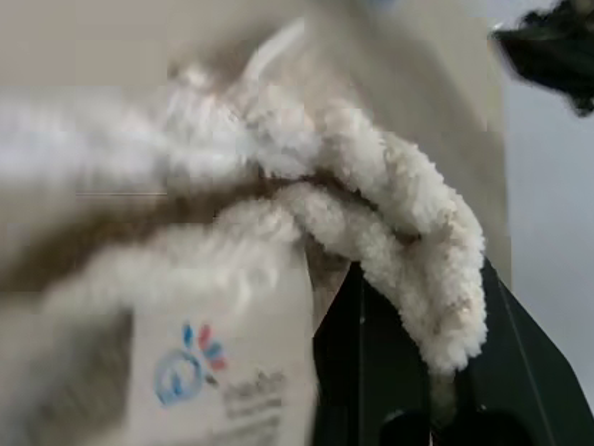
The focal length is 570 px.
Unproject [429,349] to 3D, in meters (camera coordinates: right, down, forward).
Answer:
(0.015, 0.014, 0.063)

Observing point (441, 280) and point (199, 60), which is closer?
point (441, 280)

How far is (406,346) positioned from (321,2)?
14.07 inches

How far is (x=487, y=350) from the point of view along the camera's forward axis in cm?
6.2

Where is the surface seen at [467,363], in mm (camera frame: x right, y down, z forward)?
(19, 16, 61)

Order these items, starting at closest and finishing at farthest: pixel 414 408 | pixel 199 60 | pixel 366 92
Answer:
pixel 414 408, pixel 199 60, pixel 366 92

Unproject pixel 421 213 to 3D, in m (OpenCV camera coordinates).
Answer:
(0.015, -0.001, 0.068)

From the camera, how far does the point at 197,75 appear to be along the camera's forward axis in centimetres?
25.7

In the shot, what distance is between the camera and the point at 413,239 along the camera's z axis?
2.72 inches

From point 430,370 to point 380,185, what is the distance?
0.023 m

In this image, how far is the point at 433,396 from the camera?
6.2 centimetres

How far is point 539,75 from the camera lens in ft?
0.960

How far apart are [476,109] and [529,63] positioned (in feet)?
0.751

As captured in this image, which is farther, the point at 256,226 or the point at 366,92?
the point at 366,92

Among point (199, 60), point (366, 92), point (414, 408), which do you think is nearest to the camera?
point (414, 408)

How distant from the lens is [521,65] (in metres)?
0.295

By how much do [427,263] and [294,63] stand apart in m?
0.266

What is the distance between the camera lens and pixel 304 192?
2.91 inches

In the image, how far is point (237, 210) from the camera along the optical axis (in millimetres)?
75

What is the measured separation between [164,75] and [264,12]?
0.344ft

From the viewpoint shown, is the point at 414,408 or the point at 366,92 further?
the point at 366,92

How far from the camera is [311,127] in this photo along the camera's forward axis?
0.073 m
